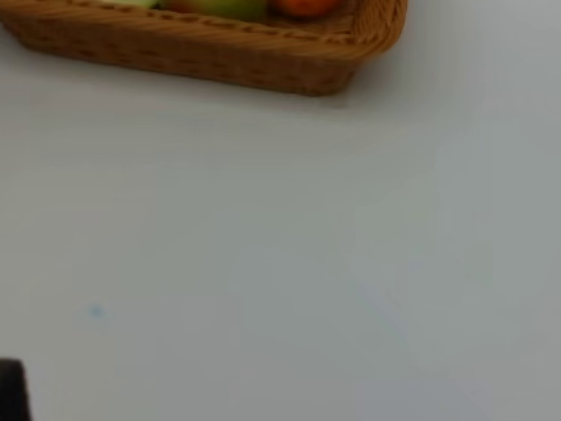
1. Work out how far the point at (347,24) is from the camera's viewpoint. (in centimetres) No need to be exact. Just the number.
59
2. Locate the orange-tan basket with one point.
(300,58)
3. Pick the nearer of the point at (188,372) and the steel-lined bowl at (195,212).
Not in frame
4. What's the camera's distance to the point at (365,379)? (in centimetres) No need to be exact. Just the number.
41
